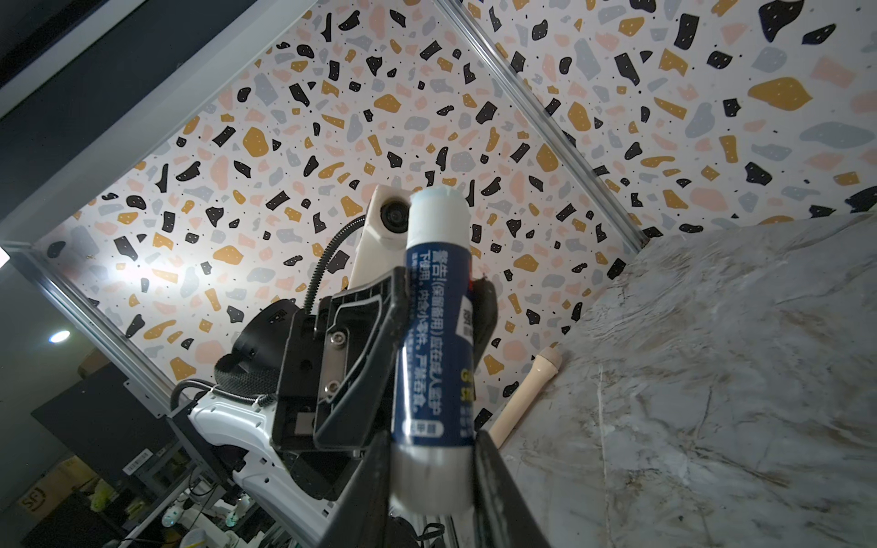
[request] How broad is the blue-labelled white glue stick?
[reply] Around 2 cm.
